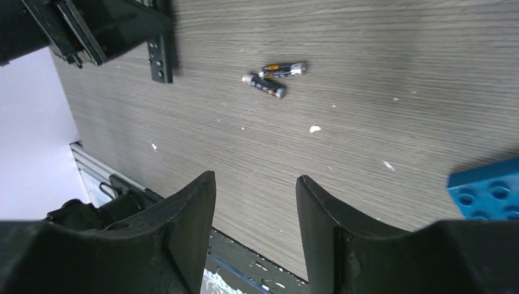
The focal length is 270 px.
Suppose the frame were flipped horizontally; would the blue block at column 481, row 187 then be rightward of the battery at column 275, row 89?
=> no
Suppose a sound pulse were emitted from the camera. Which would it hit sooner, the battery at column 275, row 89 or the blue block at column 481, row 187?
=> the blue block
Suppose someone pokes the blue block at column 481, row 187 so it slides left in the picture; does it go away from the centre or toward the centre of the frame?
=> toward the centre
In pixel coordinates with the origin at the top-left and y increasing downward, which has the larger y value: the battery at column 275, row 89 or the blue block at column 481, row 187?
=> the blue block
